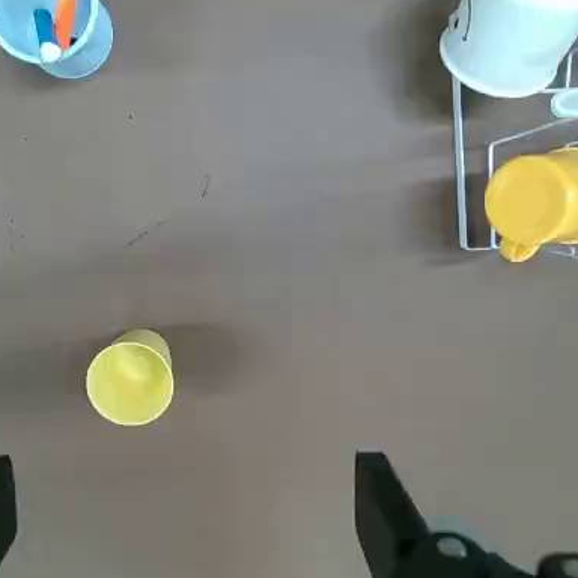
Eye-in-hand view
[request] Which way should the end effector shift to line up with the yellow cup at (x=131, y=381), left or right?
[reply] left
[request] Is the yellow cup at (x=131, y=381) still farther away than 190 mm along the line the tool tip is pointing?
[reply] Yes.
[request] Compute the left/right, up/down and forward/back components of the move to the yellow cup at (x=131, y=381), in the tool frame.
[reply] Left by 81 mm, then down by 118 mm, then forward by 401 mm.
